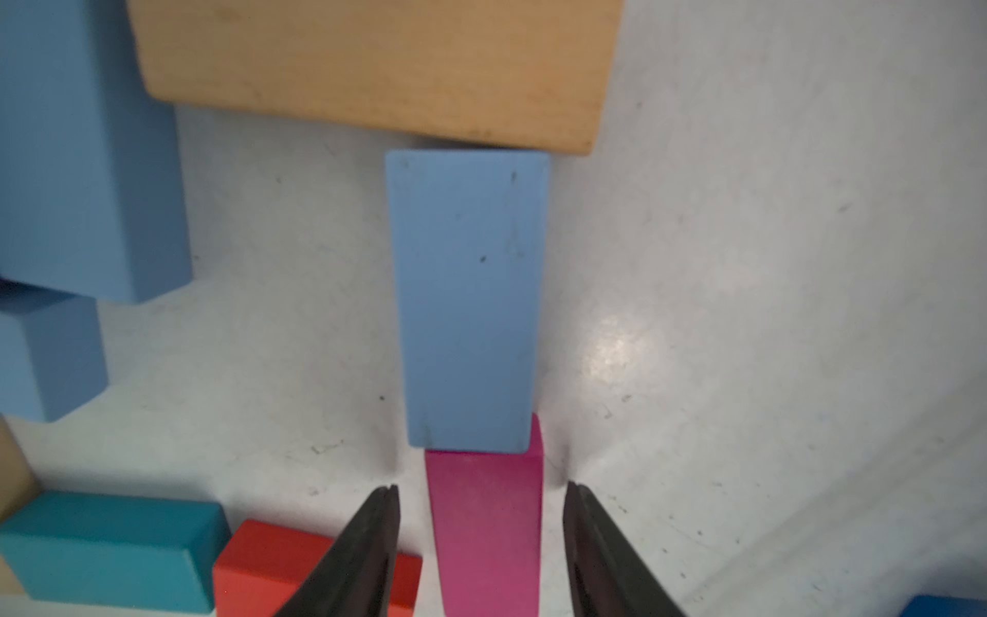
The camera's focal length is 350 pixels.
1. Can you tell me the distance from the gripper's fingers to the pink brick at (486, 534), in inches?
0.4 in.
